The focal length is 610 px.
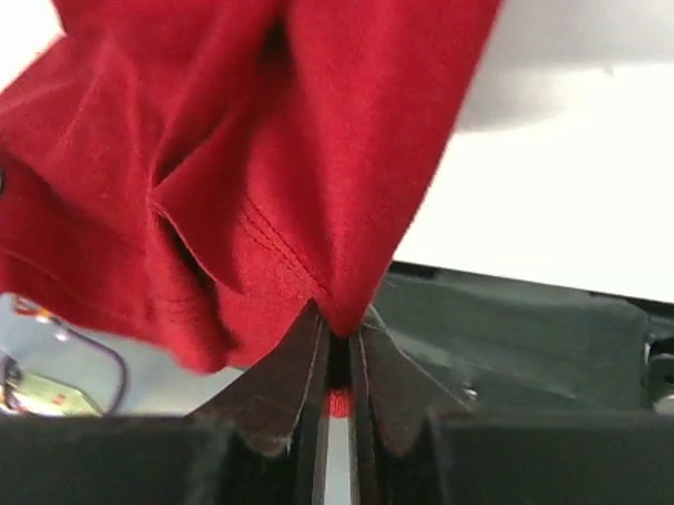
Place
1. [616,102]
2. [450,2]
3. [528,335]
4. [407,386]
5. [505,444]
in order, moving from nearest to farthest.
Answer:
[505,444], [407,386], [450,2], [616,102], [528,335]

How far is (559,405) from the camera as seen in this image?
0.291m

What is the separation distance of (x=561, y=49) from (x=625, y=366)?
14.5 centimetres

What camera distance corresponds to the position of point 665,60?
158 millimetres

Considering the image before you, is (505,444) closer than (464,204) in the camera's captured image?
Yes

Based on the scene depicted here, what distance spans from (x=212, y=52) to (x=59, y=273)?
0.092 meters

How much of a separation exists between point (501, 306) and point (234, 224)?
140 mm

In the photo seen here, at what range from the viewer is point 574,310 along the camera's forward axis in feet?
0.800

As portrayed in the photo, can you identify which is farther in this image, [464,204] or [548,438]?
[464,204]

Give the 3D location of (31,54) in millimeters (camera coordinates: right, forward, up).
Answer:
(-154, 303, 100)

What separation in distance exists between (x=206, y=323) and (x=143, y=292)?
0.031 metres

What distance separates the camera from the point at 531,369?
11.12 inches

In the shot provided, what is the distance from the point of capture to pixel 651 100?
0.168m

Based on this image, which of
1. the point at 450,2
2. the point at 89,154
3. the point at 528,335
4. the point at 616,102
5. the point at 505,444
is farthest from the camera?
the point at 528,335

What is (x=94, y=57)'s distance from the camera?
0.215 metres

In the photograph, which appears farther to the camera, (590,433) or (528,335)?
(528,335)

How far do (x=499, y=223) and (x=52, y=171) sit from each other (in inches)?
6.35

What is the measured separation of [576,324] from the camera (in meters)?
0.248

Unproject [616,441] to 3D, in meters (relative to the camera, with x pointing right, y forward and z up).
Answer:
(0.015, 0.033, -0.010)

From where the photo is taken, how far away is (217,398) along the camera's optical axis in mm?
86

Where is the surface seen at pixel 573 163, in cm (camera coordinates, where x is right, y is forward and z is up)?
(7.8, 19.5, 2.9)

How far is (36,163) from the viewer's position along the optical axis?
20.8cm

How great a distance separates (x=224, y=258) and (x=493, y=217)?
10.9cm
